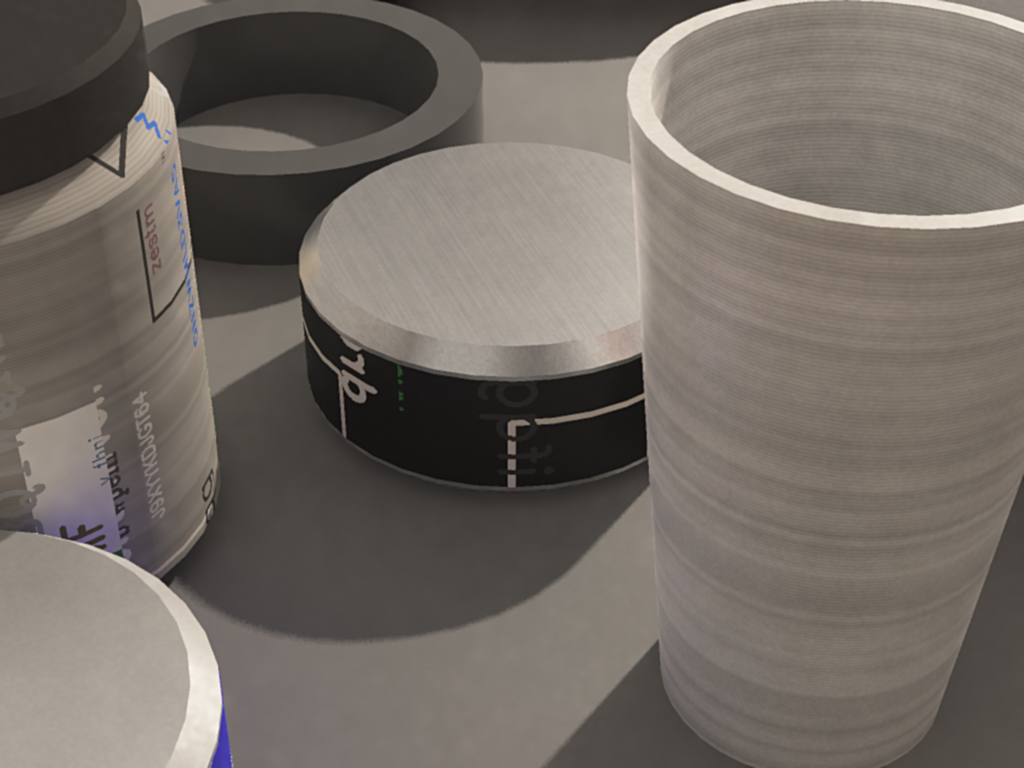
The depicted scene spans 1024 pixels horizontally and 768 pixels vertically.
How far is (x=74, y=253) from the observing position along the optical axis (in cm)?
26.2

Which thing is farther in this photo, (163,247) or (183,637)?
(163,247)

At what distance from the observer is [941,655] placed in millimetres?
267

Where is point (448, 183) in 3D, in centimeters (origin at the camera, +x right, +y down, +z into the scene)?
(-1.3, -4.2, 36.2)

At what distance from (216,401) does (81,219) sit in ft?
0.339

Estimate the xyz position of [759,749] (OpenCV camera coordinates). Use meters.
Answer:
(0.040, 0.059, 0.277)

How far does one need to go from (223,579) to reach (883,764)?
4.77 inches

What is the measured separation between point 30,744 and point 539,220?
0.157 m

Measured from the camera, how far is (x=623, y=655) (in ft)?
0.986

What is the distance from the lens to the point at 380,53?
457 millimetres

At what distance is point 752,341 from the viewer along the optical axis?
22.4 cm

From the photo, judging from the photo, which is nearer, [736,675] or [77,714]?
[77,714]

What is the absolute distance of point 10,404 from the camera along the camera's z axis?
0.268m

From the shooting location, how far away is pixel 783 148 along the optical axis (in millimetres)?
268

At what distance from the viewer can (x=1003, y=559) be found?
0.320 meters

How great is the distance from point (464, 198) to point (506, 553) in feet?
0.259

